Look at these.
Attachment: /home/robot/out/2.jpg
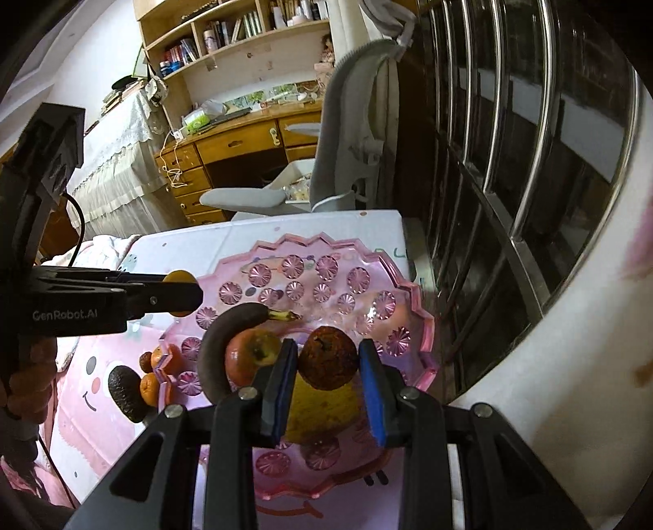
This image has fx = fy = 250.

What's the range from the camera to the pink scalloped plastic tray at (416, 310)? Close to 21.0 centimeters.
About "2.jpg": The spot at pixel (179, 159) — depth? Maybe 110.5 centimeters.
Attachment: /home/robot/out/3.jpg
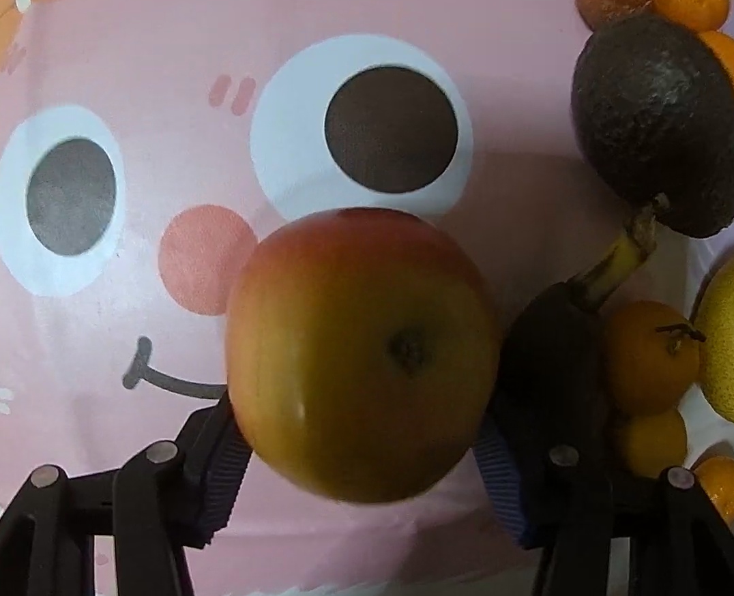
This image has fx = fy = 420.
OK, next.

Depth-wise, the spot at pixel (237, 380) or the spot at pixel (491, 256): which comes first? It looks like the spot at pixel (237, 380) is nearer.
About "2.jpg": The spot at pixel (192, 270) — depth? Roughly 40.0 centimeters.
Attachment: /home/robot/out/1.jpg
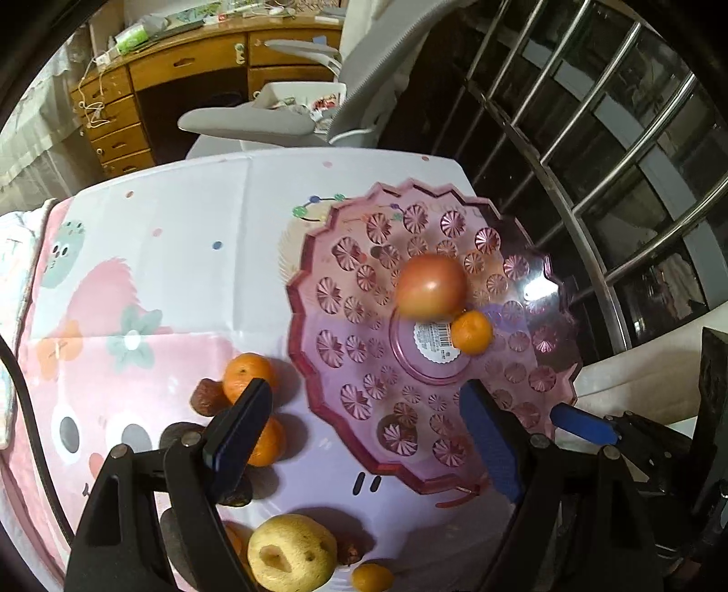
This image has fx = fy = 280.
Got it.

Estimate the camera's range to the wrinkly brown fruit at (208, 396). It's about 18.5 centimeters away.
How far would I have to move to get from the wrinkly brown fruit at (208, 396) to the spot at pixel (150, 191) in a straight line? I'd say 29.5 centimeters.
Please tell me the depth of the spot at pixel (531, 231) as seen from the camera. 42.5 centimeters or so.
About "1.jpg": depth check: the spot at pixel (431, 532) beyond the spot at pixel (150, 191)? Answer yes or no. no
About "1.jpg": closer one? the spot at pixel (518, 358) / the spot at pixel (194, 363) The closer one is the spot at pixel (194, 363).
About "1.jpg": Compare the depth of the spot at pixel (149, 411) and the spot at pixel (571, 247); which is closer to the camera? Going with the spot at pixel (149, 411).
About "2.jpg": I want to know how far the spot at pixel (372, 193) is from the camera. I'd estimate 68.1 centimeters.
